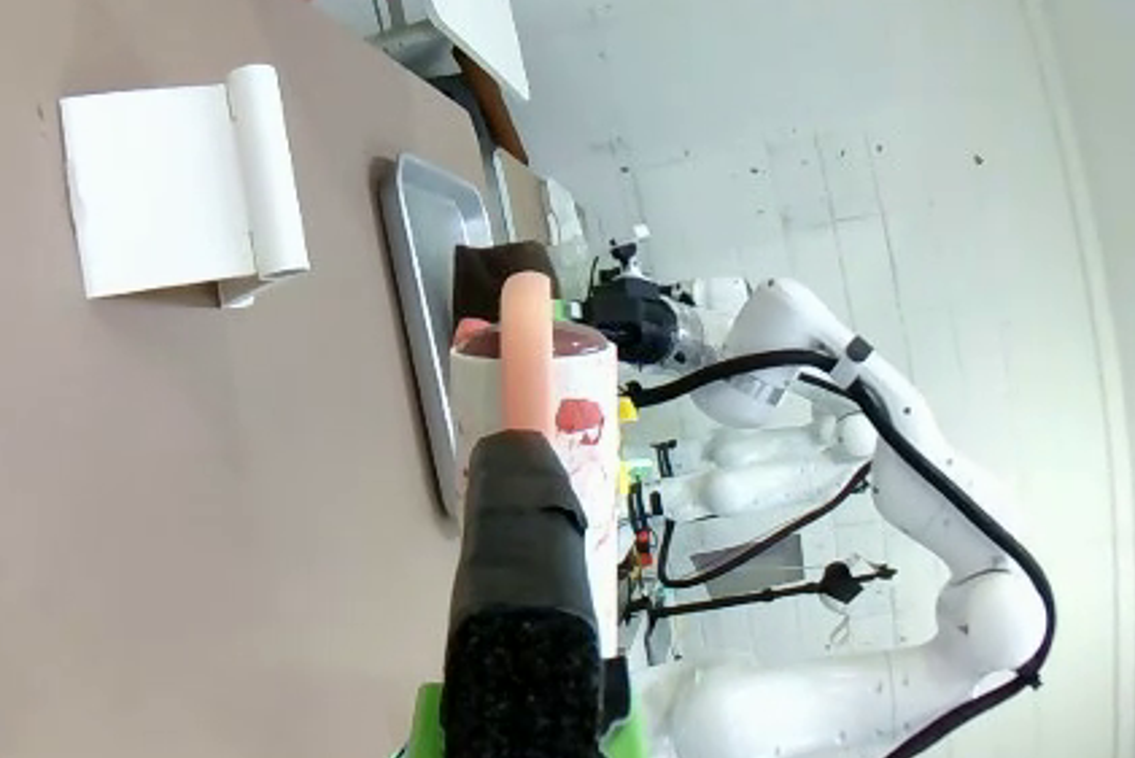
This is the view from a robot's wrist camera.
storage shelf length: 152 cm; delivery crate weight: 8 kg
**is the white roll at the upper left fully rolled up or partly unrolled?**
it's partly unrolled, with a flat sheet coming off it.

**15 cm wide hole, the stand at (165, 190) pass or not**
Yes.

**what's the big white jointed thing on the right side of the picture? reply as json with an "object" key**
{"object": "robot arm"}

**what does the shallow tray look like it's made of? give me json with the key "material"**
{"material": "metal"}

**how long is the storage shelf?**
the storage shelf is 152 cm long.

